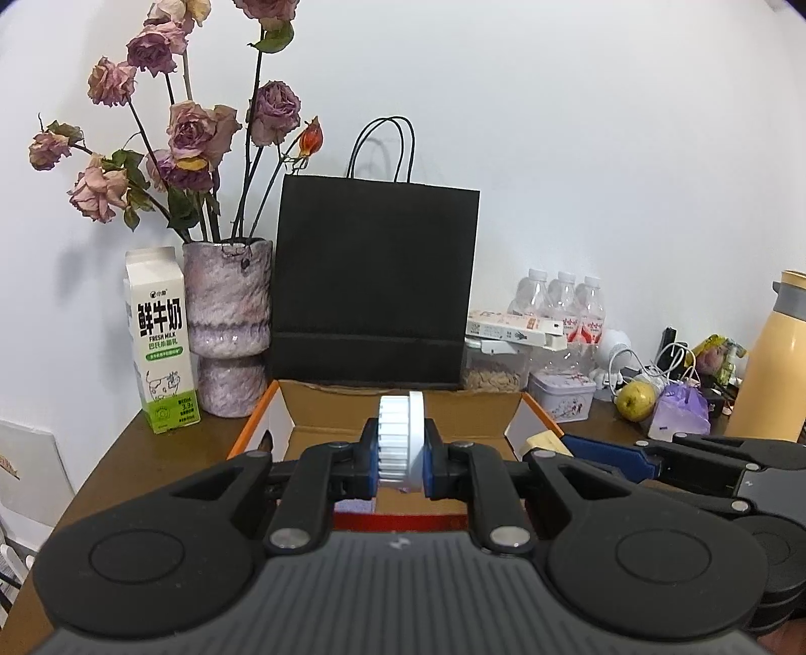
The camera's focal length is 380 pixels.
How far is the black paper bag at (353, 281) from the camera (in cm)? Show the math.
Real size ≈ 24.8 cm
Edge pixels: (274, 274), (469, 292)
Size in pixels = √((469 − 274)² + (292 − 274)²) = 196 px
Distance = focal length × real size / size in pixels = 380 × 24.8 / 196 = 48.1 cm
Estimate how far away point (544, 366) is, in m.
0.611
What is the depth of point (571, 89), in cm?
52.9
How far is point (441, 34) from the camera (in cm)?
47.2
